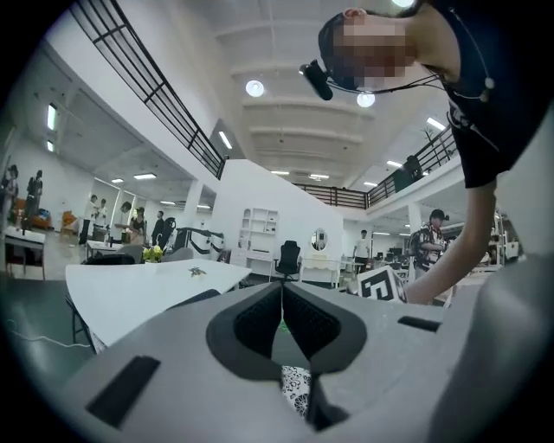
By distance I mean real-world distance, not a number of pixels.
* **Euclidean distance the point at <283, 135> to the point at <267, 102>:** 1.72 meters
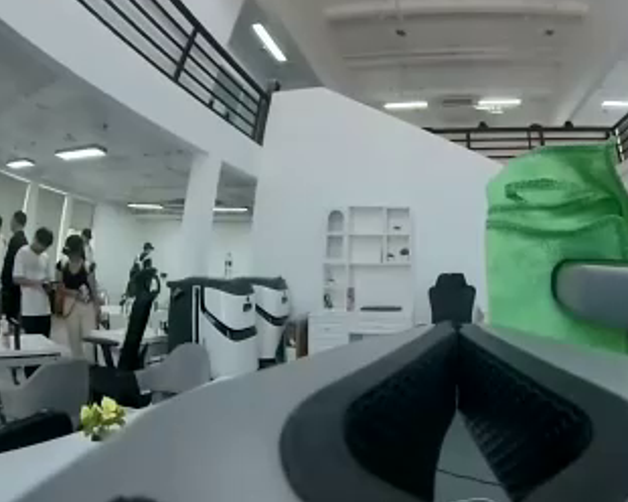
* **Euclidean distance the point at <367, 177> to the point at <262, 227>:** 1.43 meters
